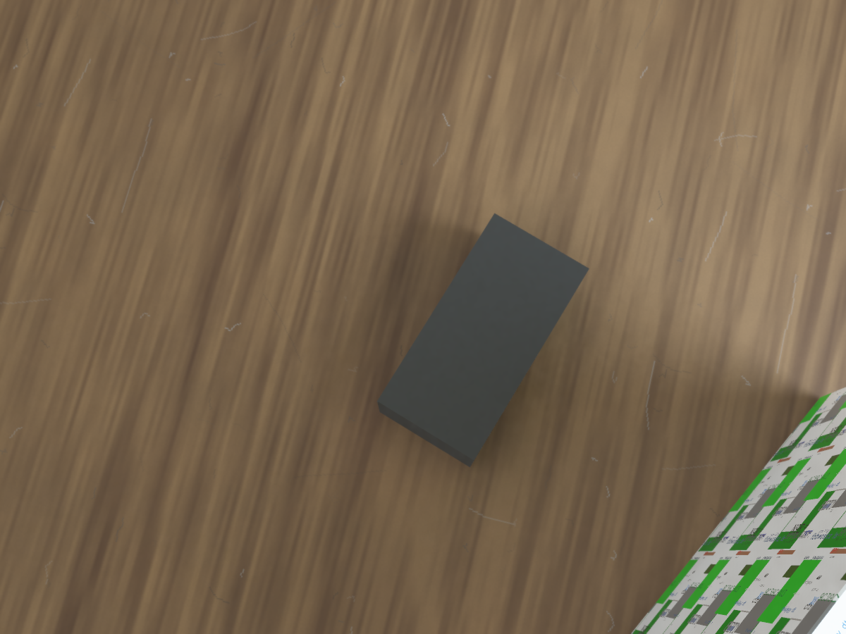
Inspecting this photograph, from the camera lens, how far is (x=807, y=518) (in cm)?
40.8

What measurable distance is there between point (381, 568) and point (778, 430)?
0.19 m

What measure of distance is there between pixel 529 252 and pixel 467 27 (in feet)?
0.44

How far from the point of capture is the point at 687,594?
48.4 centimetres

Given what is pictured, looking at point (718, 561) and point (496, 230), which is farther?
point (496, 230)

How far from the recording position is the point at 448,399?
50.6cm

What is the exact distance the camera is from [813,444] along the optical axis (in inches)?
19.14

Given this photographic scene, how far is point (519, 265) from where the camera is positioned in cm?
51.8

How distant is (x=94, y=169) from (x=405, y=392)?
0.19m

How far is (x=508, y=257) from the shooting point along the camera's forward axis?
51.9 centimetres

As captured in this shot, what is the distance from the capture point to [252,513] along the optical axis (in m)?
0.53

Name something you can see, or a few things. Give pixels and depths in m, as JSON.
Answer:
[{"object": "block", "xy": [481, 339], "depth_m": 0.512}]

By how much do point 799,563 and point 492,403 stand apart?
0.539 ft

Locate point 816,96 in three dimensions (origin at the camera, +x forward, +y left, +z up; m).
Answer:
(0.577, -0.194, 0.108)

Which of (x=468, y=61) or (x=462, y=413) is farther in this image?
(x=468, y=61)

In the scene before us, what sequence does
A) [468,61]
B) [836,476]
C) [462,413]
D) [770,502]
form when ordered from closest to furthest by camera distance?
[836,476] < [770,502] < [462,413] < [468,61]

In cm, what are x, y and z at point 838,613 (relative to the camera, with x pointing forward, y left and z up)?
(32.1, -11.4, -8.1)

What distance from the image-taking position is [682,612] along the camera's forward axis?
0.47 metres
